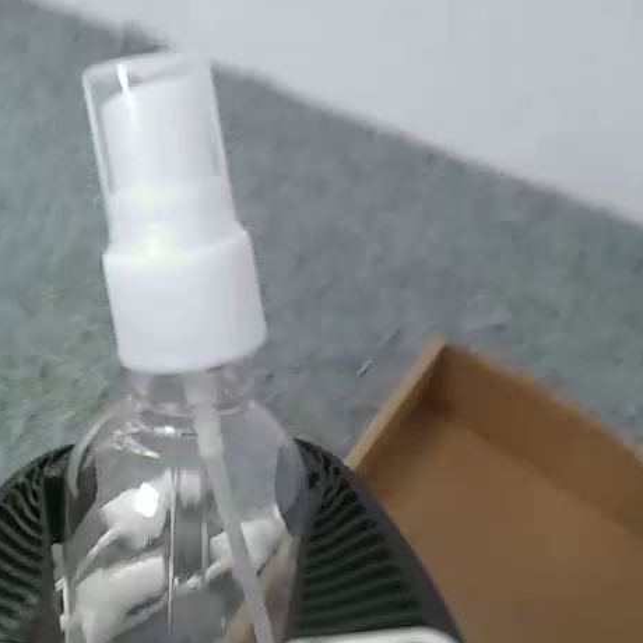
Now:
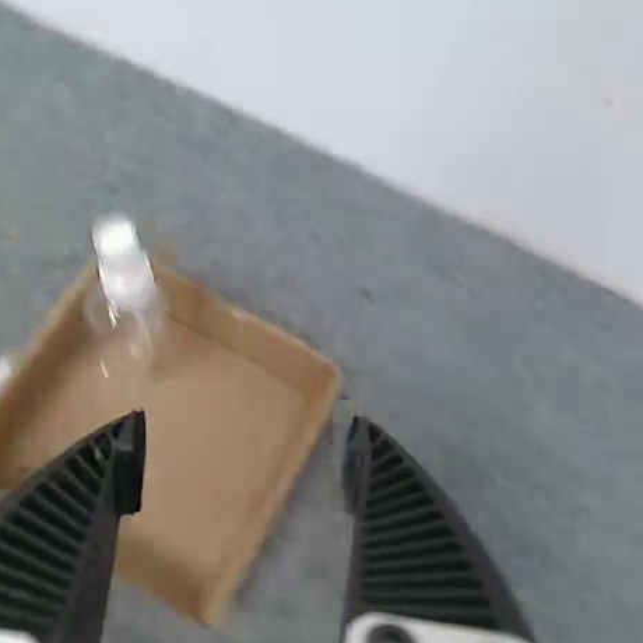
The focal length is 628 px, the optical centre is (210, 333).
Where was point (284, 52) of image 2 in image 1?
[607, 92]
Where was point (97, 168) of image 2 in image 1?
[347, 231]
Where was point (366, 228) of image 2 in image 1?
out of view
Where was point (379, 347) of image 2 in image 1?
out of view
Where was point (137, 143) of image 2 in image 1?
[395, 204]
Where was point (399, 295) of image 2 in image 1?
out of view
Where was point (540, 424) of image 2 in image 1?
out of view
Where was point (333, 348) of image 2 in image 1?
out of view
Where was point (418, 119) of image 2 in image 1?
out of view
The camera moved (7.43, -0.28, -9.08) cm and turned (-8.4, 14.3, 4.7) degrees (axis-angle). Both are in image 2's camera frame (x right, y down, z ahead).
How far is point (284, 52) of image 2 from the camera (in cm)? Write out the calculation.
Same point in image 1: (607, 92)
Lens distortion: small
Corrected for the turn = (607, 92) rotated by (8.4, -14.3, -4.7) degrees = (410, -11)
Shift in x = 410 - 284 = 126 px
Pixels from centre = 410 - 210 = 200 px
Depth = (focal length · move right - pixels from centre · move ahead) / shift = (628 · 7.43 - 200 · (-9.08)) / 126 = (4666.04 - (-1816)) / 126 = 6482.04 / 126 = 51.4 cm
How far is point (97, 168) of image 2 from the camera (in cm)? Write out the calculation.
Same point in image 1: (347, 231)
Lens distortion: small
Corrected for the turn = (347, 231) rotated by (8.4, -14.3, -4.7) degrees = (177, 132)
Shift in x = 177 - 97 = 80 px
Pixels from centre = 177 - 210 = -33 px
Depth = (focal length · move right - pixels from centre · move ahead) / shift = (628 · 7.43 - (-33) · (-9.08)) / 80 = (4666.04 - 299.64) / 80 = 4366.4 / 80 = 54.6 cm
